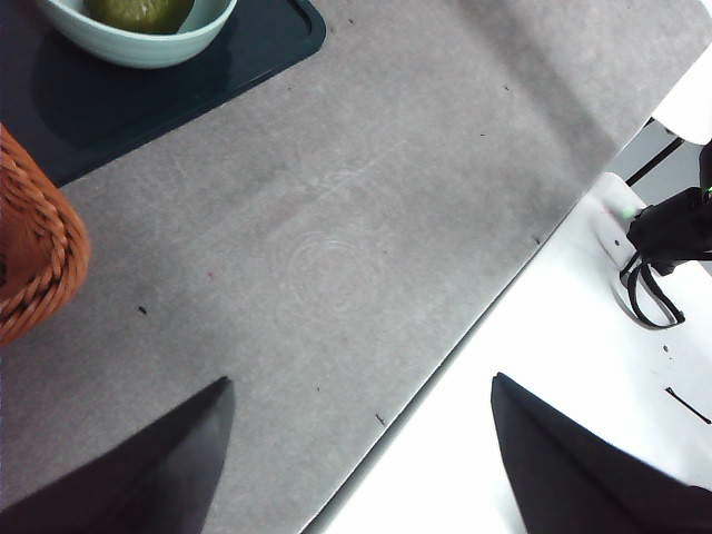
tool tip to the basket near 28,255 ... 200 millimetres
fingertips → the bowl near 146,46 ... 259 millimetres
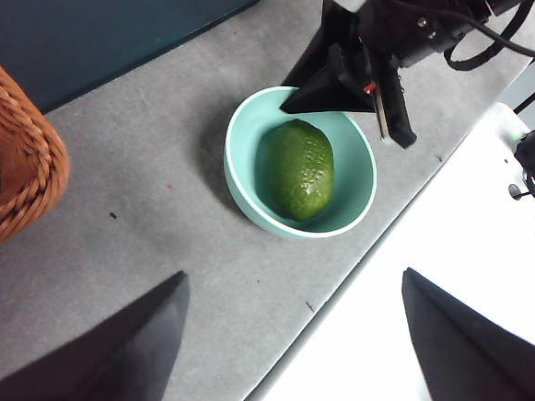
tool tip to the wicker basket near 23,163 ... 193 millimetres
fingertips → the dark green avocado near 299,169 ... 193 millimetres
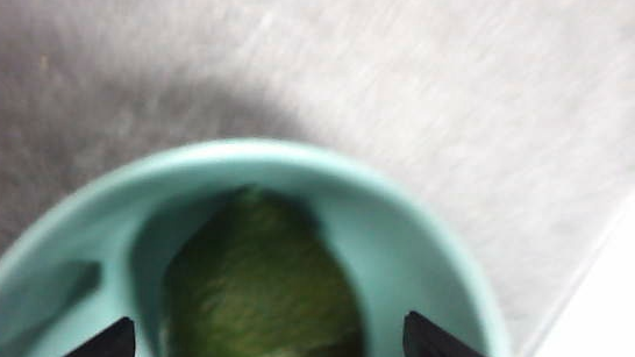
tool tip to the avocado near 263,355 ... 10 millimetres
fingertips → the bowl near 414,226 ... 41 millimetres
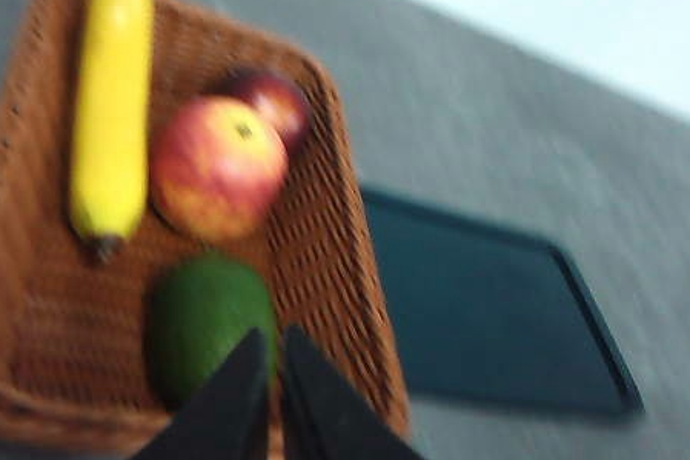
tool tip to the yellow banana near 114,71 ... 270 millimetres
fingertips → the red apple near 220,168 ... 228 millimetres
